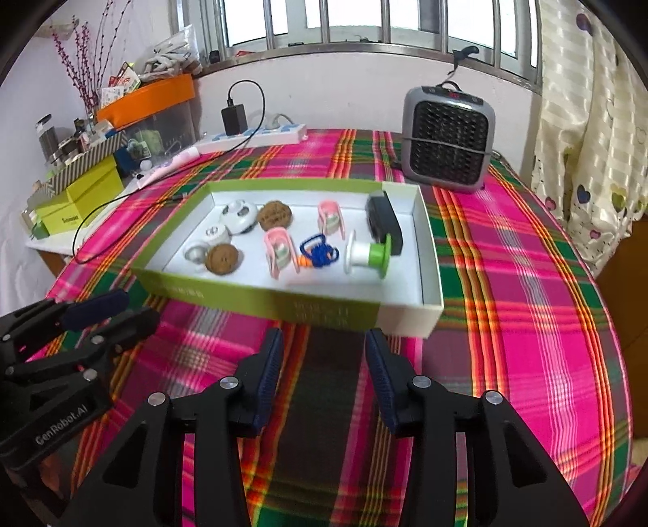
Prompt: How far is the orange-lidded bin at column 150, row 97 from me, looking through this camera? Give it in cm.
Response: 35.2

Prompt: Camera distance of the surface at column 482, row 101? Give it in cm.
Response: 19.3

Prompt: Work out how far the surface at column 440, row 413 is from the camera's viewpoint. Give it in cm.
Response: 6.1

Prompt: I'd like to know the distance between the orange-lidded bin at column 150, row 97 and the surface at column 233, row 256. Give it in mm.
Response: 516

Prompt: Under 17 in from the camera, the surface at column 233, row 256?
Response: Yep.

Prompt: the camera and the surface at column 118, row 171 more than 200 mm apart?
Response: Yep.

